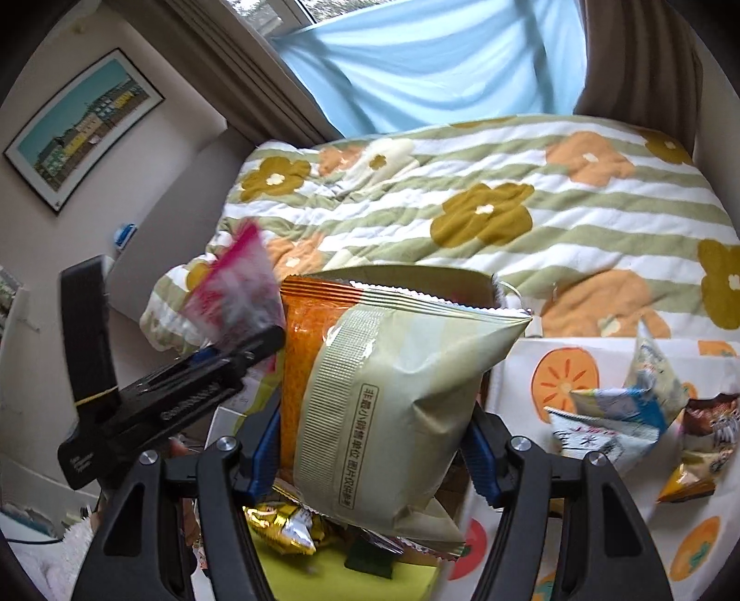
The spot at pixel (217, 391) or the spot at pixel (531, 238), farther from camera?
spot at pixel (531, 238)
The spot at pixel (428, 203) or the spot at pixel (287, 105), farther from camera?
spot at pixel (287, 105)
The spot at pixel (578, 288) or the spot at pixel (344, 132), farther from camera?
spot at pixel (344, 132)
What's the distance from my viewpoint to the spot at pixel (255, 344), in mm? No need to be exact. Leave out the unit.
175
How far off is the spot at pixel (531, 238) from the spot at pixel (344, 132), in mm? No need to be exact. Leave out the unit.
1179
